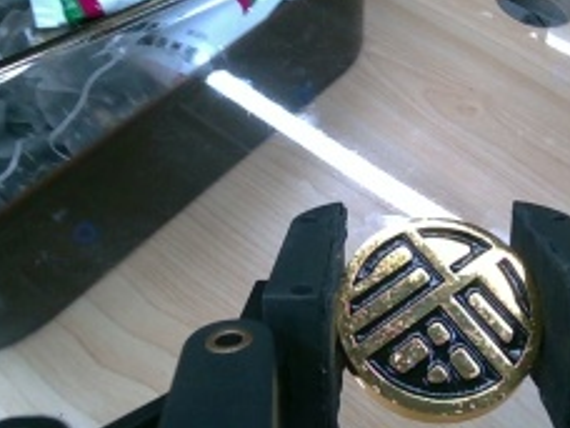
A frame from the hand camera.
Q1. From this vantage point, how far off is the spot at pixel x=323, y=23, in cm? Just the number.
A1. 23.8

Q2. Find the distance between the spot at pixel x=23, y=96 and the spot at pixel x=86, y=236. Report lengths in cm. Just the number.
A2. 5.5

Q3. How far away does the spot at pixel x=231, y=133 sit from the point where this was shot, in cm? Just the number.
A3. 23.7

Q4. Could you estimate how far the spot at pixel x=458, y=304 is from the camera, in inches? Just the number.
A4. 2.9

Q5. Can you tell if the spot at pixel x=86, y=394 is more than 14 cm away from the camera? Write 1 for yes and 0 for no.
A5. 1

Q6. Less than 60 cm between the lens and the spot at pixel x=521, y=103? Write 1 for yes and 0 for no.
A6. 1

